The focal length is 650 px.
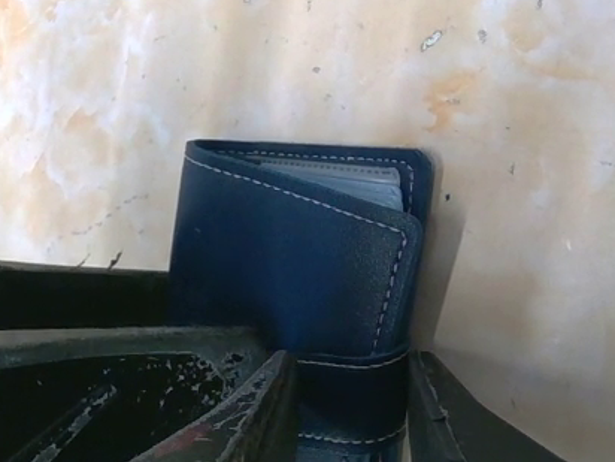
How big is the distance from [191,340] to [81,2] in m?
0.16

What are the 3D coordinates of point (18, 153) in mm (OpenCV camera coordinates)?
(-119, -32, 283)

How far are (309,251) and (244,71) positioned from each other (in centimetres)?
6.9

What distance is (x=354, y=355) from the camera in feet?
0.47

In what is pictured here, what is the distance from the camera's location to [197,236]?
17.2 cm

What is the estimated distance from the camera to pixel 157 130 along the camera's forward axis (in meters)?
0.22

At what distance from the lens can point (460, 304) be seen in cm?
14.4

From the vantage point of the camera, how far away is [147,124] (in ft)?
0.73

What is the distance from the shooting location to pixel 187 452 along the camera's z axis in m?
0.09

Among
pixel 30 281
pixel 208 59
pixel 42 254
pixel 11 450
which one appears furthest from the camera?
pixel 42 254

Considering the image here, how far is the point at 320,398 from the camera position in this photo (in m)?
0.15

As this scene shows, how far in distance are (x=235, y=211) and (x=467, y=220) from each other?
58 mm

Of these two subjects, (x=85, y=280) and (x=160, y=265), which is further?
(x=160, y=265)

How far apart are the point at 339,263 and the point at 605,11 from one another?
75mm

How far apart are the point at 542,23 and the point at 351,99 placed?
2.01 inches

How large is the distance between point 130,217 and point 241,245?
0.262 ft

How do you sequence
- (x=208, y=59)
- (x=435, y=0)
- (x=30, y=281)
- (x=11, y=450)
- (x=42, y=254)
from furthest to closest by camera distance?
(x=42, y=254), (x=208, y=59), (x=30, y=281), (x=435, y=0), (x=11, y=450)

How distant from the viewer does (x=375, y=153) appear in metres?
0.15

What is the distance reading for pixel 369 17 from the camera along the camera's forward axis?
16.3 centimetres

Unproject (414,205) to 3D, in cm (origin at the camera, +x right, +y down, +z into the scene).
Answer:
(2.5, -0.6, 14.8)

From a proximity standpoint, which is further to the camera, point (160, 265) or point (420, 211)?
point (160, 265)

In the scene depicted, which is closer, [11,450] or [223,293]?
[11,450]

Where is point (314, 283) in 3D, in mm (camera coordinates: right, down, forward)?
(2, 12, 149)
